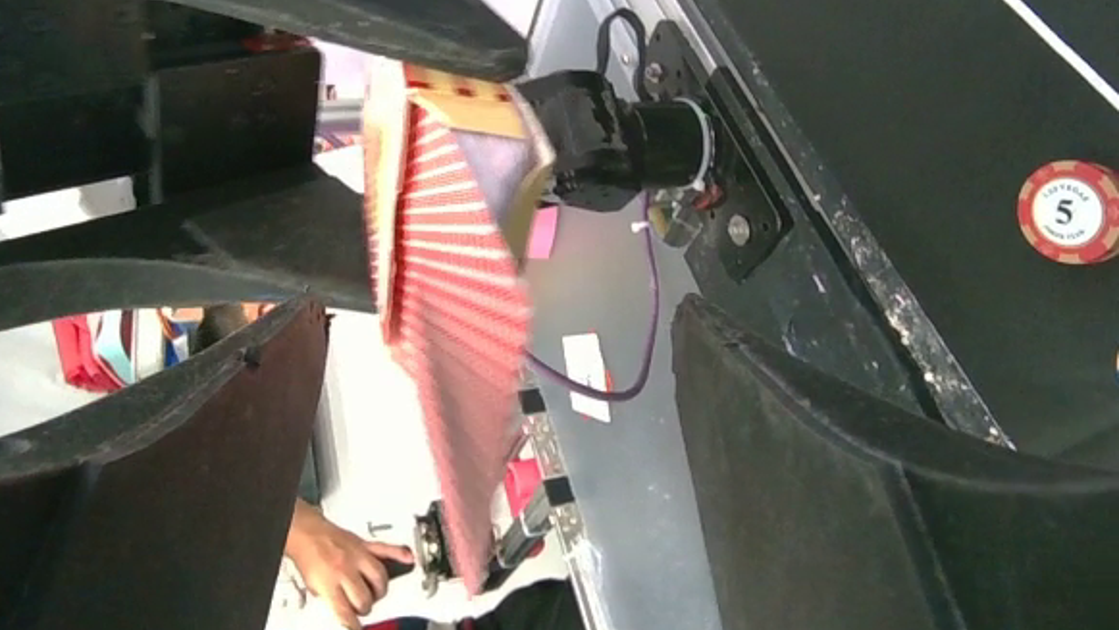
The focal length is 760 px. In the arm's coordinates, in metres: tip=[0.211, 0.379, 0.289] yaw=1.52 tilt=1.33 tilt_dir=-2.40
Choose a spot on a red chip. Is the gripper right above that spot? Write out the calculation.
Red chip: at (1069, 199)
Where the gripper would land: (496, 308)
Error right in the image ≈ -0.062 m (as if seen from straight overhead; perspective puts the point's pixel right of the landing spot)
Error up in the image ≈ 0.008 m
Image right, in the arm's axes = (cos(yaw), sin(yaw)) = (cos(1.52), sin(1.52)) = (0.051, 0.999)
Image up, in the arm's axes = (-sin(yaw), cos(yaw)) = (-0.999, 0.051)
Move = error right × image right + error up × image up = -0.062 × (0.051, 0.999) + 0.008 × (-0.999, 0.051) = (-0.011, -0.062) m
Goal = tip + move = (0.211, 0.379) + (-0.011, -0.062) = (0.200, 0.317) m
Distance to move = √((-0.011)² + (-0.062)²) = 0.063 m
Lined up (within 0.02 m)? 0.063 ≥ 0.02, so no
